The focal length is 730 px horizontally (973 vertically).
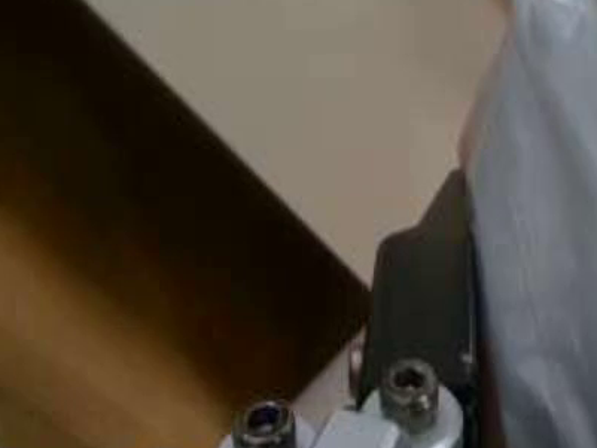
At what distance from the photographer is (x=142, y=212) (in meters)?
0.594

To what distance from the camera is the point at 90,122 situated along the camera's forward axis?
0.598 m

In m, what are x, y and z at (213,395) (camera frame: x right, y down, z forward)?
(-0.060, 0.096, 0.568)

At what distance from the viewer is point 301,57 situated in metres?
0.323

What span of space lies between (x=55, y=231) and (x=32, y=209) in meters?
0.018

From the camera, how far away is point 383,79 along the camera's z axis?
0.319 metres

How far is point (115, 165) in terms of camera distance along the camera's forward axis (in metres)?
0.596

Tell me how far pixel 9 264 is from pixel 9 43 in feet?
0.459

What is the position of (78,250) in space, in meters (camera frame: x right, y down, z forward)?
(-0.148, 0.014, 0.543)

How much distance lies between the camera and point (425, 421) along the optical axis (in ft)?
0.313

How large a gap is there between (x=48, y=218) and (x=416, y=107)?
30.9 cm

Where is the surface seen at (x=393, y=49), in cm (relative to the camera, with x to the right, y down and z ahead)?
(4.2, -5.6, 31.0)

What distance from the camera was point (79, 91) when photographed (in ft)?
1.979

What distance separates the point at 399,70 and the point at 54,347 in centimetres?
29.2

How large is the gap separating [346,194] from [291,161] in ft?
0.094

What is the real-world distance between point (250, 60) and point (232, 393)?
296mm

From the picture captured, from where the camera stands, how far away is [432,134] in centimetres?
32.7

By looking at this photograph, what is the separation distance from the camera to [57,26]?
61.4 cm
